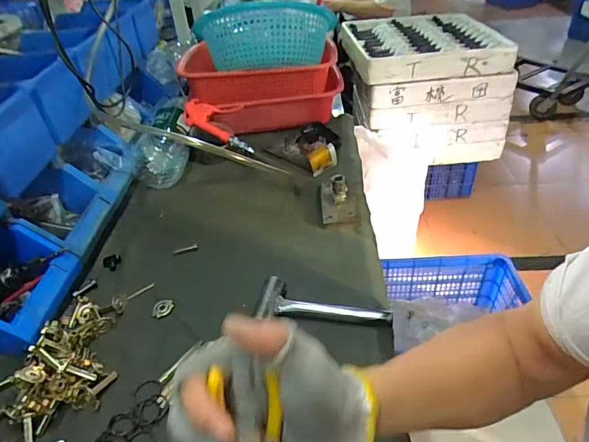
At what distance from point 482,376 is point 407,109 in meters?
1.336

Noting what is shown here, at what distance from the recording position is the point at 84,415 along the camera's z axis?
0.480m

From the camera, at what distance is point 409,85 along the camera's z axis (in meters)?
1.528

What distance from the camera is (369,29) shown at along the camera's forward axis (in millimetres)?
1864

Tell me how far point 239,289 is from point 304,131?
0.472 m

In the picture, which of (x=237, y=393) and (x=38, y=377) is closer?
(x=237, y=393)

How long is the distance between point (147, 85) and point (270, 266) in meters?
0.682

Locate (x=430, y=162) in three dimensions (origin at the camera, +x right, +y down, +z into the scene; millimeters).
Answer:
(548, -238, 1688)

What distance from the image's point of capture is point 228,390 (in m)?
0.261

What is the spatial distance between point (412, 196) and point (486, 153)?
36.1cm

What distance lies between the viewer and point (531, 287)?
156.4 cm

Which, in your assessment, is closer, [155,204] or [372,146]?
[155,204]

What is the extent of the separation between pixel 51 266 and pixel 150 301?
0.155 m

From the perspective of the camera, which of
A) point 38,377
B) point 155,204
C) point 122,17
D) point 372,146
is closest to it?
point 38,377

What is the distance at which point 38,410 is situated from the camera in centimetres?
47.6

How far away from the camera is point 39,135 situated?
25.92 inches

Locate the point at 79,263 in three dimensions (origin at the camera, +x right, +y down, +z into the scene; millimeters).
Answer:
(-328, 65, 636)

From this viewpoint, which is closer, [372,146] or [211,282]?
[211,282]

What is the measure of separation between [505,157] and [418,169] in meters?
0.823

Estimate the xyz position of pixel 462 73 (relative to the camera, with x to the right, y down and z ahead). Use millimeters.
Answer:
(629, -553, 1566)

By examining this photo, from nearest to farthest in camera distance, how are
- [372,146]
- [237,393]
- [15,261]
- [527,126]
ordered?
[237,393] < [15,261] < [372,146] < [527,126]

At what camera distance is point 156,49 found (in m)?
1.100

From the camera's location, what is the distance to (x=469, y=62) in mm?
1549
